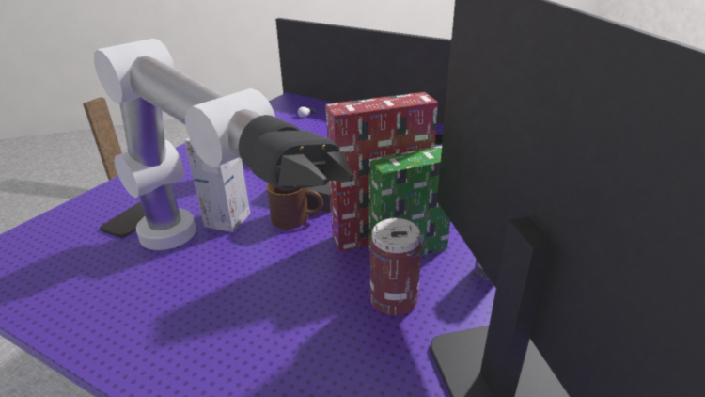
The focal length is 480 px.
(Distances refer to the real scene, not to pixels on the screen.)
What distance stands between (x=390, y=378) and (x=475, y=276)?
0.280 meters

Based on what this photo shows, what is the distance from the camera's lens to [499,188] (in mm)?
615

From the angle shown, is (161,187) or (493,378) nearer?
(493,378)

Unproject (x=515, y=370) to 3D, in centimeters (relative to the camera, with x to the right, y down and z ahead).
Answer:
(21.2, 22.3, 61.0)

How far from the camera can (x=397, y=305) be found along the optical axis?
783 millimetres

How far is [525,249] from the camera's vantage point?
0.516 metres

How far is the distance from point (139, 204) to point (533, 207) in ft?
2.916

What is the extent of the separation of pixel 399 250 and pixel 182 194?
0.643 m

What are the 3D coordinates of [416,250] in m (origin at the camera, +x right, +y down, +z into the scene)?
(0.101, 0.082, 0.742)

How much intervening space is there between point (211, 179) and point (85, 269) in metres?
0.289

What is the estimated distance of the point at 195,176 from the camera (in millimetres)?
967

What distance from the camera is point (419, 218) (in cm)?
88.3

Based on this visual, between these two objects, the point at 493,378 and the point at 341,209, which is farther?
the point at 341,209

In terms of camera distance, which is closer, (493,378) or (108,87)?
(493,378)

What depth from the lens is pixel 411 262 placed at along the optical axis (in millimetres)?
742

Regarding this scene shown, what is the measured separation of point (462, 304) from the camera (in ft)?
2.690

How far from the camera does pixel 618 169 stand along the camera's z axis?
40.0 centimetres

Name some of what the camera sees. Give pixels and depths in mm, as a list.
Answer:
- mug (290, 207): 993 mm
- jar (395, 266): 740 mm
- box (219, 192): 967 mm
